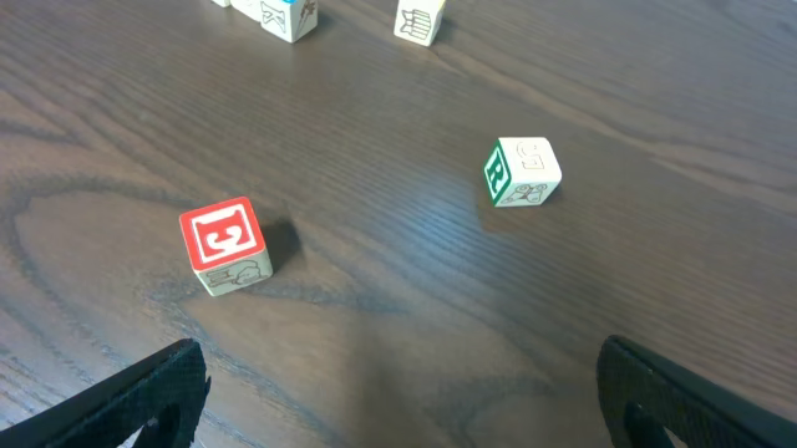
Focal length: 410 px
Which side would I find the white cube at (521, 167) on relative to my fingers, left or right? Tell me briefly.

right

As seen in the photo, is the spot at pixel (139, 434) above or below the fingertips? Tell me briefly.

The spot at pixel (139, 434) appears below the fingertips in the photo.

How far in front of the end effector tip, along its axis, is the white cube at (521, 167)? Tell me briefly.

About 14.0 cm.

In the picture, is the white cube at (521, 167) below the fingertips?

No.

